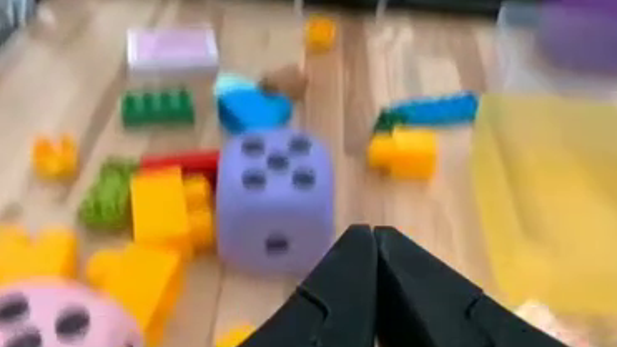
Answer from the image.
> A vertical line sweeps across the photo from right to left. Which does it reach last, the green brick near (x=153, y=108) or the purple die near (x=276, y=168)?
the green brick
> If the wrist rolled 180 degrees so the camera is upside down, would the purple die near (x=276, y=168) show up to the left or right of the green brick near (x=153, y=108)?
left
